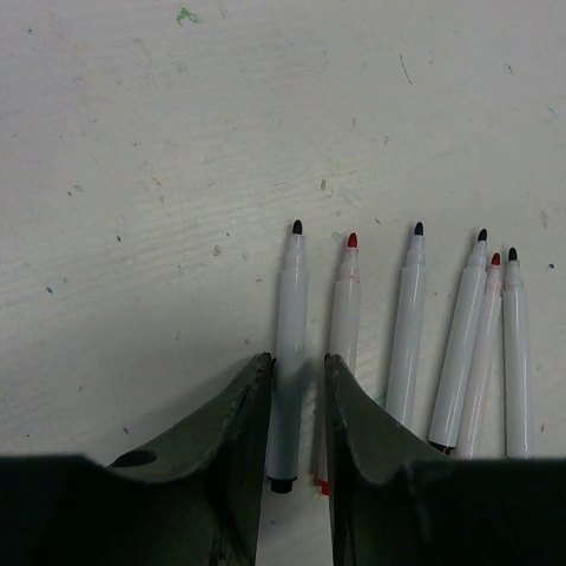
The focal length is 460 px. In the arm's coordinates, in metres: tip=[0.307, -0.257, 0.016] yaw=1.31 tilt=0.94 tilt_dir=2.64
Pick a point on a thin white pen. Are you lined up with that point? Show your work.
Thin white pen: pixel (405, 362)
Where the gripper would land if lowered vertically: (299, 360)
Gap right in the picture ≈ 0.039 m
Gap up in the picture ≈ -0.001 m
Picture right, in the arm's axes = (cos(yaw), sin(yaw)) = (cos(1.31), sin(1.31)) = (0.258, 0.966)
Picture up, in the arm's axes = (-sin(yaw), cos(yaw)) = (-0.966, 0.258)
Move = gap right · picture right + gap up · picture up = 0.039 · (0.258, 0.966) + (-0.001) · (-0.966, 0.258) = (0.011, 0.037) m
Goal = tip + move = (0.307, -0.257) + (0.011, 0.037) = (0.318, -0.220) m
Length of the move = √(0.011² + 0.037²) = 0.039 m
Lined up (within 0.02 m)? 0.039 ≥ 0.02, so no
